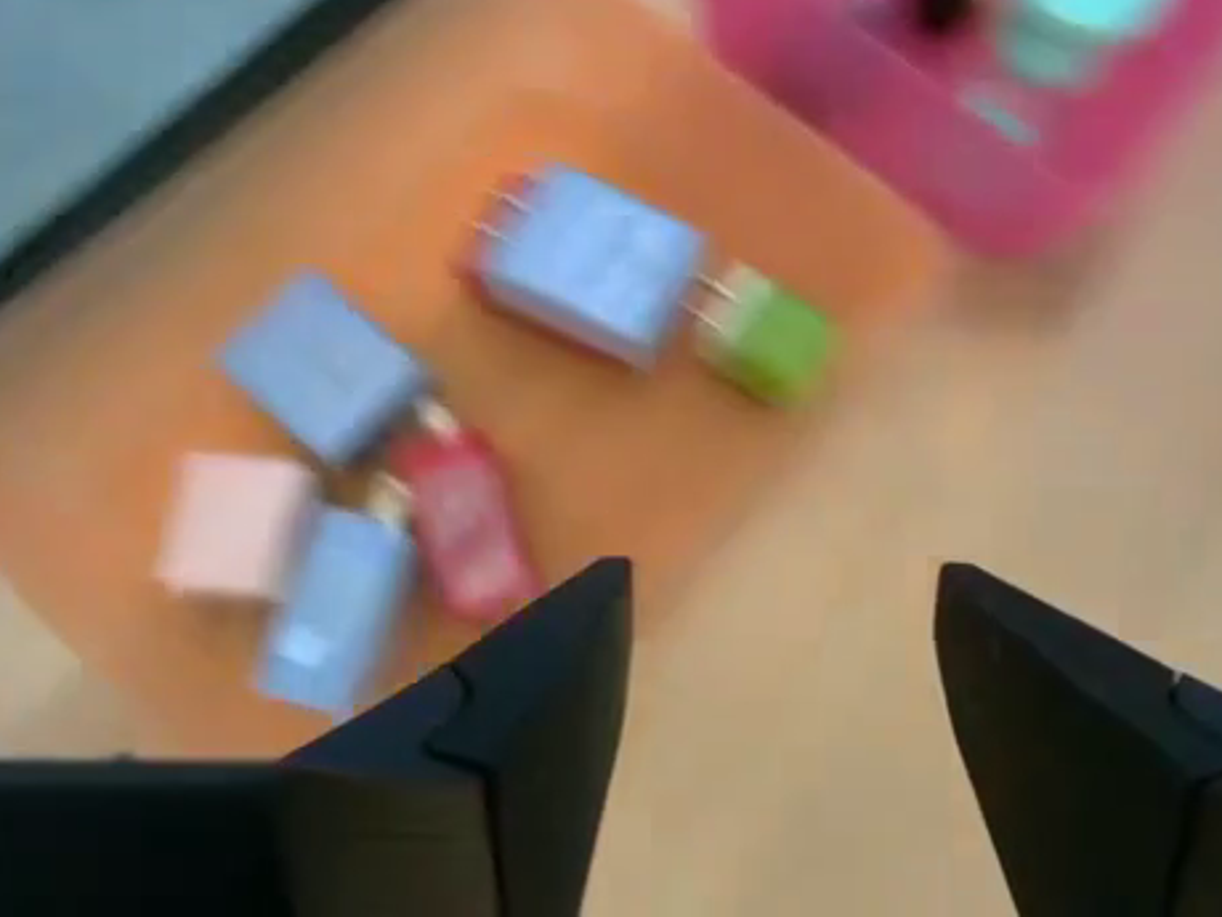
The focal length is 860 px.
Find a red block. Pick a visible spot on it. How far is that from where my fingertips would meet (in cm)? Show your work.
Where the fingertips would meet: at (781, 597), depth ≈ 11.0 cm
Red block: at (460, 516), depth ≈ 25.5 cm
Forward = object depth − fingertip depth = 25.5 − 11.0 = 14.5 cm
Right of the fingertips ≈ -8.1 cm
Down from the fingertips ≈ 0.2 cm
Straight-line distance = √(forward² + right² + down²) = √(14.5² + (-8.1)² + 0.2²) = 16.6 cm
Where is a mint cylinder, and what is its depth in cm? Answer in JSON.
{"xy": [1079, 1], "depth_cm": 25.6}
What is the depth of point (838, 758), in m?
0.288
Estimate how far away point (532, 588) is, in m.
0.293
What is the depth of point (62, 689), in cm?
27.5
